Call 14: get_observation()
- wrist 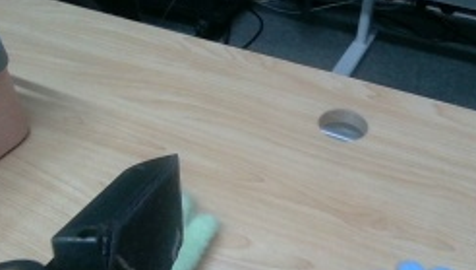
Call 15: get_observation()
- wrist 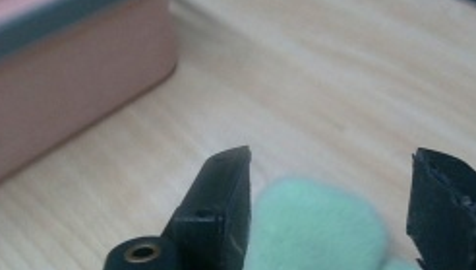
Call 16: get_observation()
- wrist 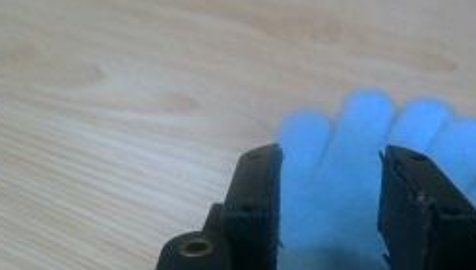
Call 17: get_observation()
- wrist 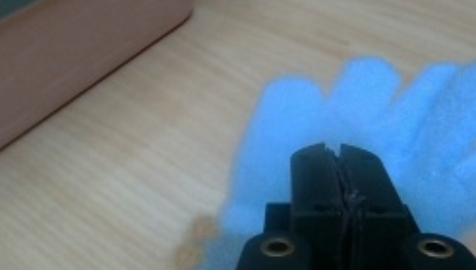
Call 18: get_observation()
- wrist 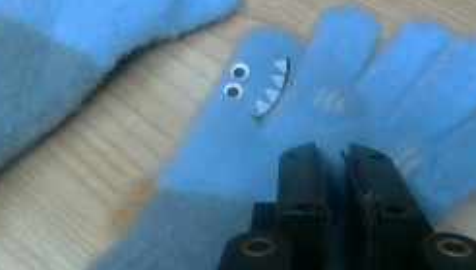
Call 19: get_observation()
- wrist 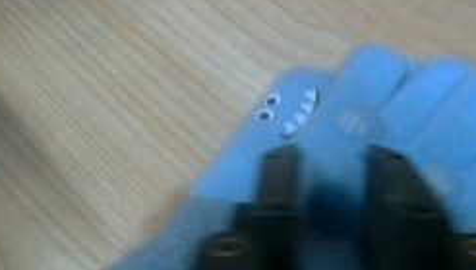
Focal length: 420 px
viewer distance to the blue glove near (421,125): 10.3 cm
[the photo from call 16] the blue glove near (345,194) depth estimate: 12.9 cm
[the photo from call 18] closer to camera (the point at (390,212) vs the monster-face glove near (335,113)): The point at (390,212)
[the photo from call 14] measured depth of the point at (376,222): 32.3 cm
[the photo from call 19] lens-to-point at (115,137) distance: 15.9 cm
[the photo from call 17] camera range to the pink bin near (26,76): 25.9 cm
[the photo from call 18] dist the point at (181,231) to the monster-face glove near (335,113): 4.8 cm
